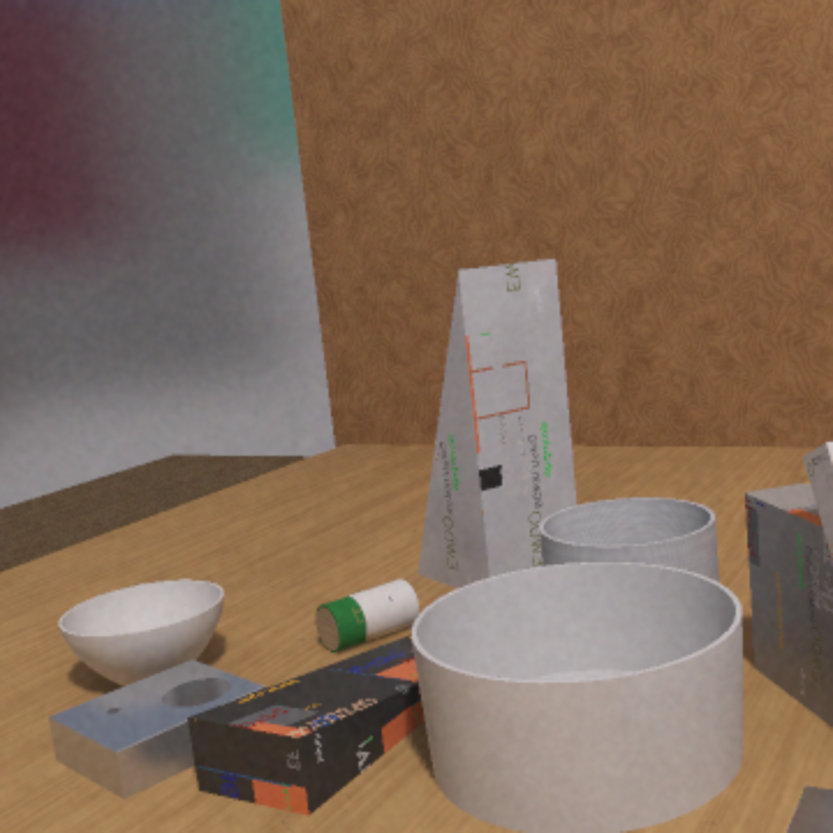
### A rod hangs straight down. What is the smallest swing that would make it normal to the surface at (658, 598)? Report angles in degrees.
~87 deg

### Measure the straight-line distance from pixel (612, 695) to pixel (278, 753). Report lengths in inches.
~5in

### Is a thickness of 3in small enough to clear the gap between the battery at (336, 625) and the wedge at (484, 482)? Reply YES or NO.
NO

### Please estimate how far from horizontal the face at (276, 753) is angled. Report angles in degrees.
~90 deg

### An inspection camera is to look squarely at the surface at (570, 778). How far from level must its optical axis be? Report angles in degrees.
~3 deg

